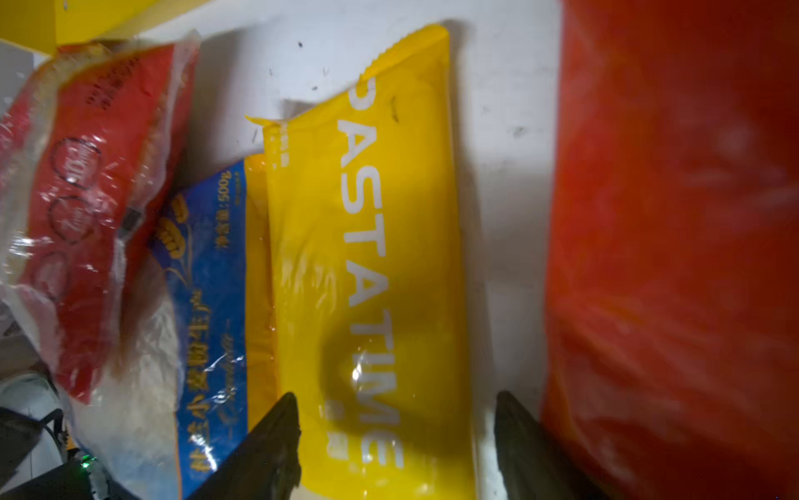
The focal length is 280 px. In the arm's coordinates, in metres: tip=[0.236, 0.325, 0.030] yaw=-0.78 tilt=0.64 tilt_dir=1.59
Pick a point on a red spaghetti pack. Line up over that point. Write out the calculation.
Red spaghetti pack: at (95, 120)
Going straight down, the gripper lands at: (400, 405)
Offset right in the picture ~ -0.138 m
Offset up in the picture ~ 0.103 m
Picture right, in the arm's axes = (cos(yaw), sin(yaw)) = (cos(-0.78), sin(-0.78)) = (0.711, -0.703)
Picture up, in the arm's axes = (-sin(yaw), cos(yaw)) = (0.703, 0.711)
Move = offset right * picture right + offset up * picture up = -0.138 * (0.711, -0.703) + 0.103 * (0.703, 0.711) = (-0.026, 0.170) m
Target = tip + move = (0.236, 0.325) + (-0.026, 0.170) = (0.210, 0.495) m
Distance to move = sqrt((-0.026)**2 + 0.170**2) = 0.172 m
Lined up already (within 0.02 m)? 0.172 >= 0.02, so no
